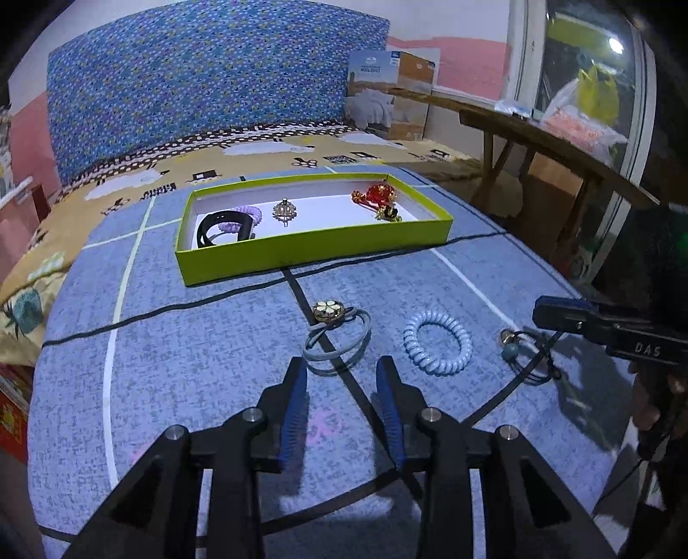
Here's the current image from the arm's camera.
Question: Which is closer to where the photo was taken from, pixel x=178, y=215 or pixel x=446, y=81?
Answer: pixel x=178, y=215

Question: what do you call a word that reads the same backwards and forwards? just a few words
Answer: a palindrome

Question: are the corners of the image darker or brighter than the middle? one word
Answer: darker

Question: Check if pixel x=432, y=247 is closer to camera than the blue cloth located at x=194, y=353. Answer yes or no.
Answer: no

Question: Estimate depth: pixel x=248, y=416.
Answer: ~0.07m

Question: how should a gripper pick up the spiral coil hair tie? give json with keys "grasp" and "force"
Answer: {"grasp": "pinch one side of the ring from above", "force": "gentle, so the coil isn't crushed or stretched"}

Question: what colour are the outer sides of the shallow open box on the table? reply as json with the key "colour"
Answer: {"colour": "green"}

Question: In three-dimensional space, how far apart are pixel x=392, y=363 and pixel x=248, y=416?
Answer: ~0.07m

